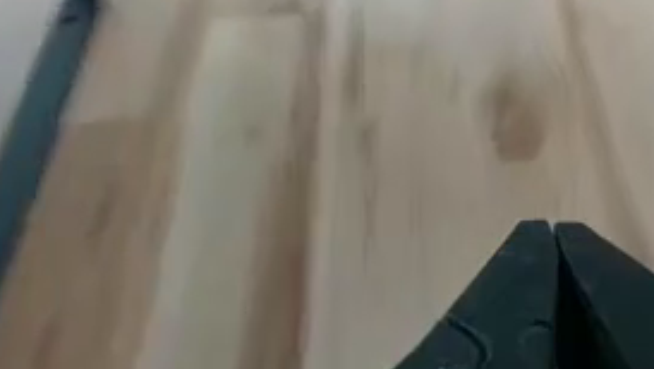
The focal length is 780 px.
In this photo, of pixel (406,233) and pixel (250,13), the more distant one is pixel (250,13).
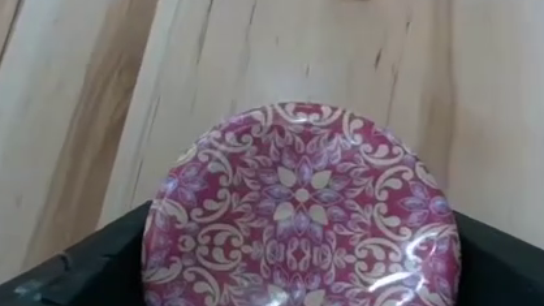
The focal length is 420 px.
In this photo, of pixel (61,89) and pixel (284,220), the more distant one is pixel (61,89).
